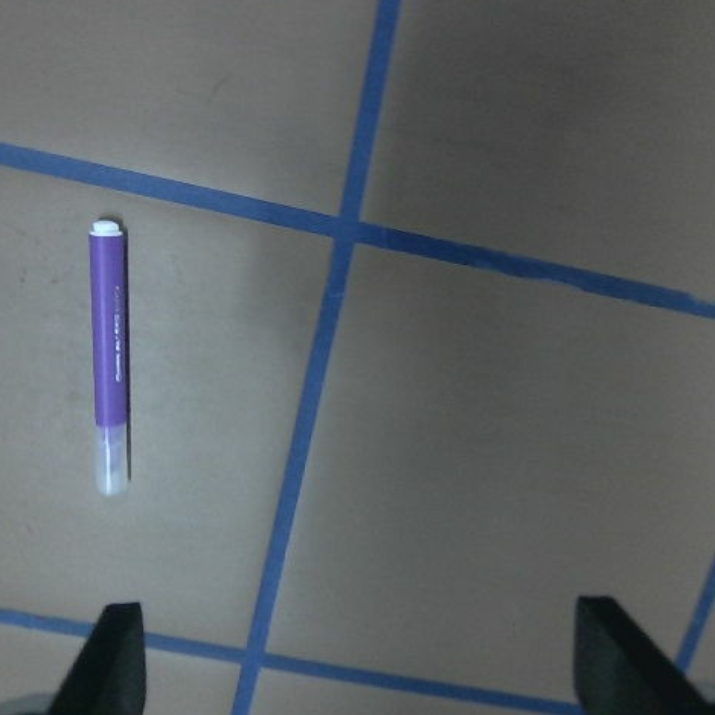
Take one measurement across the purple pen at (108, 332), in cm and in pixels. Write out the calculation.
Actual size ≈ 13.9 cm
Edge pixels: (107, 220), (110, 494)
Apparent size = √((110 - 107)² + (494 - 220)²) = 274 px
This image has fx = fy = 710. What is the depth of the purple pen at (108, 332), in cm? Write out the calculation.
Depth = focal length · actual size / apparent size = 710 · 13.9 / 274 = 36.0 cm
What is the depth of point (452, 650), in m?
0.399
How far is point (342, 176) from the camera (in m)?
0.332
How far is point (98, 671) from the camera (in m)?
0.117
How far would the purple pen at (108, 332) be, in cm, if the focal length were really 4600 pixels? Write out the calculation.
Depth = focal length · actual size / apparent size = 4600 · 13.9 / 274 = 233.4 cm
